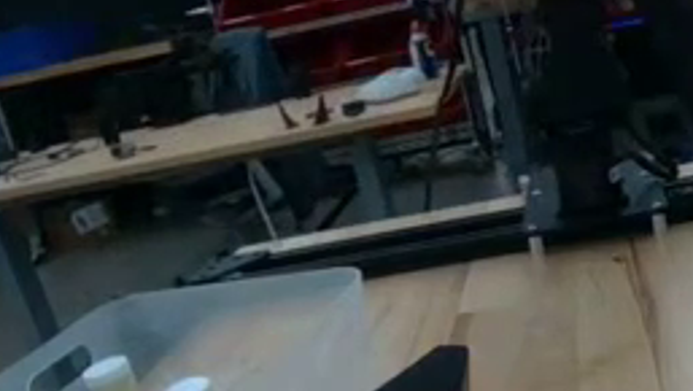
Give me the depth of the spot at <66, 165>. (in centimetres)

That's 308.7 cm.

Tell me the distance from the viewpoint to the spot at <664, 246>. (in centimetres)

The spot at <664, 246> sits about 67.7 cm away.

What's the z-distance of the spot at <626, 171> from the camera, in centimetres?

79.0 cm from the camera.

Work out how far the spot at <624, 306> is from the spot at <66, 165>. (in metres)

Roughly 2.725 m.

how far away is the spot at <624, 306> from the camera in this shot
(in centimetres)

Roughly 58.9 cm from the viewpoint.

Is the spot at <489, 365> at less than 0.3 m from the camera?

no

